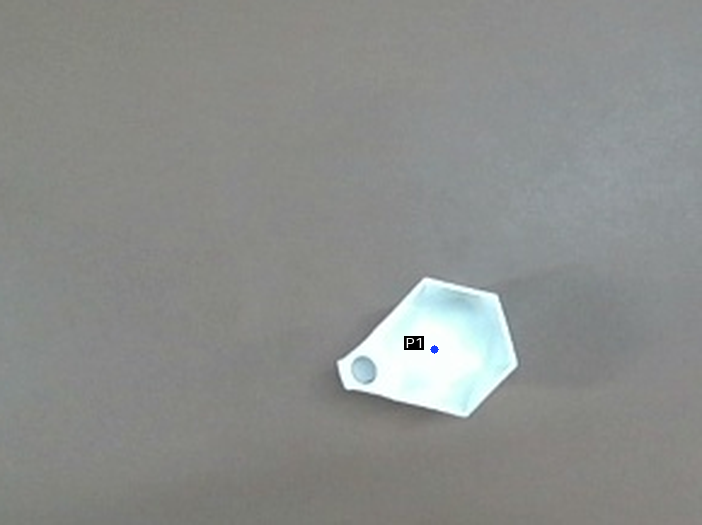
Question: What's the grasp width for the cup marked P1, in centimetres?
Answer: 9.9 cm

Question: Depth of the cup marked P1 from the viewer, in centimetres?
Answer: 63.0 cm

